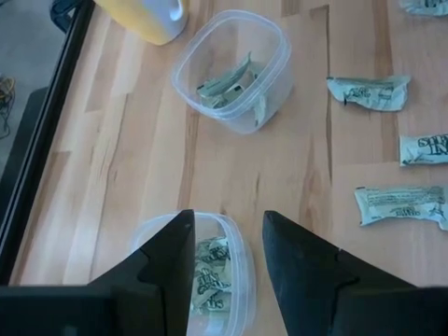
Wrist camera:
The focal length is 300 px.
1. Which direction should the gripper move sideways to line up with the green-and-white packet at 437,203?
right
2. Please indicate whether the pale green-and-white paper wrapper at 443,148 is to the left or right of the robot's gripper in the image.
right
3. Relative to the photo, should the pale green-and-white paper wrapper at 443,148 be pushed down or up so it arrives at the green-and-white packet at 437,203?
down
